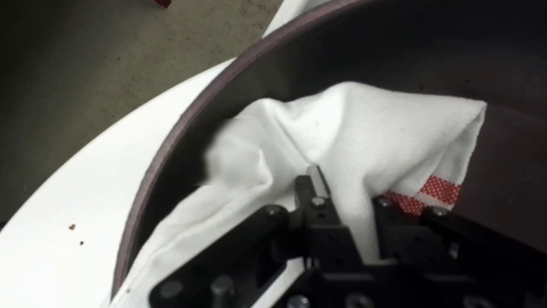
distance the spot at column 223, row 125 to the towel at pixel column 384, row 132: 3.3 inches.
measured depth of the towel at pixel column 384, row 132: 5.8 inches.
the spot at column 391, row 180 depth estimate: 5.6 inches.
measured depth of the spot at column 223, row 125: 6.7 inches.
